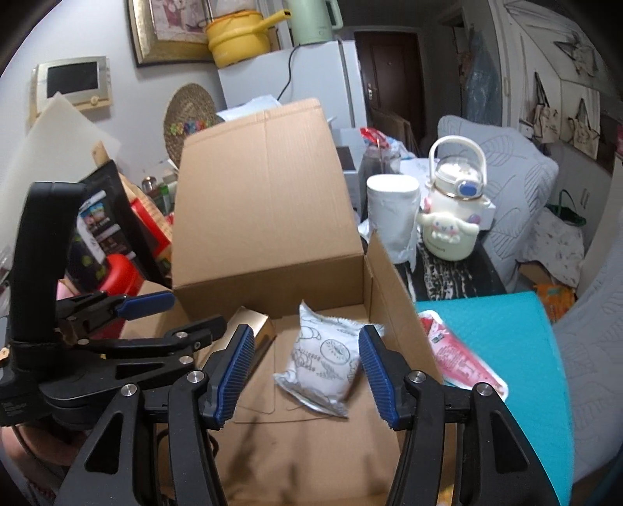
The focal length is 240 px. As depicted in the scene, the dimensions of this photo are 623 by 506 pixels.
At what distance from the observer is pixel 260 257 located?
0.837ft

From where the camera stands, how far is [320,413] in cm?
20.8

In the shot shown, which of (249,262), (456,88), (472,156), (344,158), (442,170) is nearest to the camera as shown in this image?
(249,262)

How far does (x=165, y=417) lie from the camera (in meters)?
0.061

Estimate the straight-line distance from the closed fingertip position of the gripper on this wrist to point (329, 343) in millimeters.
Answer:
104

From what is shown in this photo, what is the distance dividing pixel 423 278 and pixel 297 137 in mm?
272

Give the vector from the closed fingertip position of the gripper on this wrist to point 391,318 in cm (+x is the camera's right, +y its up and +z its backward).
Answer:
(6.8, -0.6, -5.4)

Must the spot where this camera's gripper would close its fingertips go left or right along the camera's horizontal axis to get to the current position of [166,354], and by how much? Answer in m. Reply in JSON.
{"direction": "left", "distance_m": 0.078}

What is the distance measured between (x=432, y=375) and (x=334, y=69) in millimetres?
865

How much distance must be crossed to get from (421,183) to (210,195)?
43.2 cm

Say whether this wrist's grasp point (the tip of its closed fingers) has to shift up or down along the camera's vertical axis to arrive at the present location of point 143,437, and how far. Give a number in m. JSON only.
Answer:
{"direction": "down", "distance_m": 0.018}

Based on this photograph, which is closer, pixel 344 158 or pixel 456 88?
pixel 344 158

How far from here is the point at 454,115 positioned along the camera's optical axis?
6.538ft

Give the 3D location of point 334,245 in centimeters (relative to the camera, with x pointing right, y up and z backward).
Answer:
(2.9, 2.1, -24.9)

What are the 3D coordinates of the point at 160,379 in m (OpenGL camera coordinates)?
(-0.066, -0.052, -0.085)

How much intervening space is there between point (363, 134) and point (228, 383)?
61.0cm

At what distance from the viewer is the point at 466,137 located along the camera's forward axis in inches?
18.35

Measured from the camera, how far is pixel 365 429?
188 mm

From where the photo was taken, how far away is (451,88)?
6.004 ft

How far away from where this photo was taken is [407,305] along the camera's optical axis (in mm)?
155

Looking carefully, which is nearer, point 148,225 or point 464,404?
point 464,404

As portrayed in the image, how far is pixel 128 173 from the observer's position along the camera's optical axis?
17.67 inches

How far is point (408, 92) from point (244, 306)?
372.8 cm

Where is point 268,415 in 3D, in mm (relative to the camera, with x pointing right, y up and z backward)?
(-40, -157, -215)

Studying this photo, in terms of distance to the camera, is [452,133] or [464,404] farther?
[452,133]

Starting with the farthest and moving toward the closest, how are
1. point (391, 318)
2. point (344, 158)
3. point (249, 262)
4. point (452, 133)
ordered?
point (452, 133), point (344, 158), point (249, 262), point (391, 318)

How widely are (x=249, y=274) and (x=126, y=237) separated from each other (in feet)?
0.646
